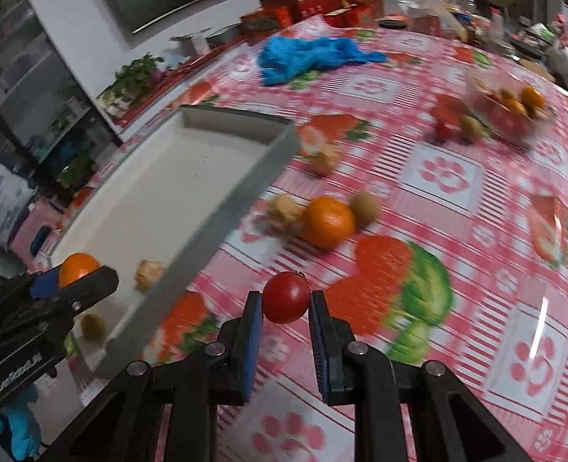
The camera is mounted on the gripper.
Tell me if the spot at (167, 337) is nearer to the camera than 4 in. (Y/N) N.
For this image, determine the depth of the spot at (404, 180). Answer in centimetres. 20.6 cm.
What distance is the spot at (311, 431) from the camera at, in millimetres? 123 mm.
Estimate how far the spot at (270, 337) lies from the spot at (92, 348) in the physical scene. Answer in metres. 0.179 m.
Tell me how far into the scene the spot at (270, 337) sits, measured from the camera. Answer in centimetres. 16.5 cm.
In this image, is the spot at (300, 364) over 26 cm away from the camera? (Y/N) N.
